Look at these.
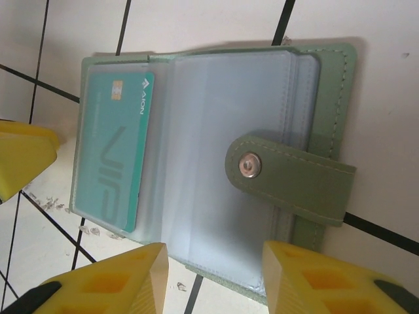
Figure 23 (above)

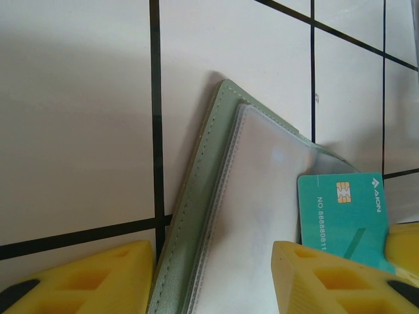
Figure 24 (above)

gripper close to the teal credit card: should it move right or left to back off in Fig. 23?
right
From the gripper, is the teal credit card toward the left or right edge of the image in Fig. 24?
right
